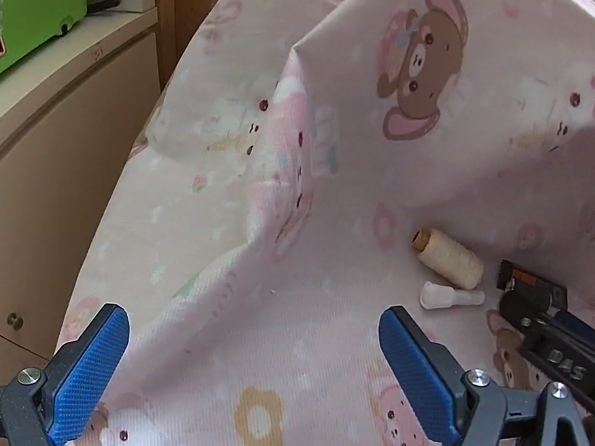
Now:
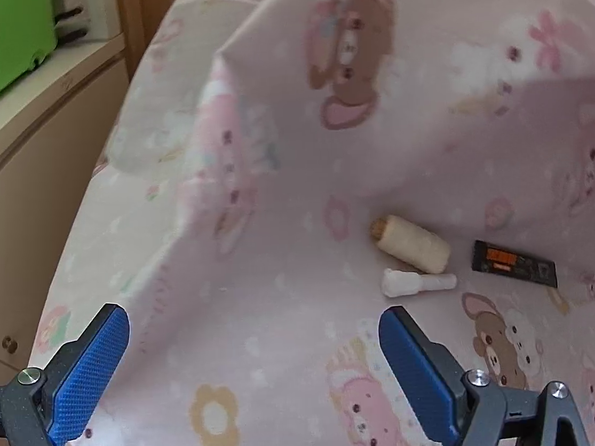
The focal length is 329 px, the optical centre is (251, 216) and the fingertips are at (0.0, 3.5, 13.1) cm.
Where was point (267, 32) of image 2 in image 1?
[344, 34]
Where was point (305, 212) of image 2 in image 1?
[356, 218]
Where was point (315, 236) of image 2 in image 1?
[362, 242]
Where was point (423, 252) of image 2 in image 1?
[460, 269]
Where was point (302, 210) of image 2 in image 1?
[353, 217]
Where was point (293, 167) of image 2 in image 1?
[350, 173]
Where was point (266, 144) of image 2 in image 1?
[328, 147]
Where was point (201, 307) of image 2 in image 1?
[251, 309]
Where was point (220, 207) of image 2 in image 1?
[288, 211]
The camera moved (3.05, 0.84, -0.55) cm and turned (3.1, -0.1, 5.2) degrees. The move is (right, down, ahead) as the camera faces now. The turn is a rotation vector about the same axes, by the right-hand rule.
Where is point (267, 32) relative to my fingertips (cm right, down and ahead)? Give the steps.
Match in image 1: (344, 34)
Lens distortion: too large to triangulate
Depth ≈ 15.0 cm
Right of the camera ≈ 0.8 cm
Down from the camera ≈ -9.5 cm
From the fingertips = (right, down, depth) − fingertips = (0.8, -9.5, 15.0) − (0.0, 3.5, 13.1) = (0.8, -13.0, 1.9) cm
Would closing now pinch that exact spot? no
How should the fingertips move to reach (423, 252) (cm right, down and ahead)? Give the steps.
Match in image 1: (460, 269)
Lens distortion: too large to triangulate
Depth ≈ 17.8 cm
Right of the camera ≈ 10.3 cm
Down from the camera ≈ 2.2 cm
From the fingertips = (right, down, depth) − fingertips = (10.3, 2.2, 17.8) − (0.0, 3.5, 13.1) = (10.3, -1.3, 4.7) cm
Would closing now pinch that exact spot? no
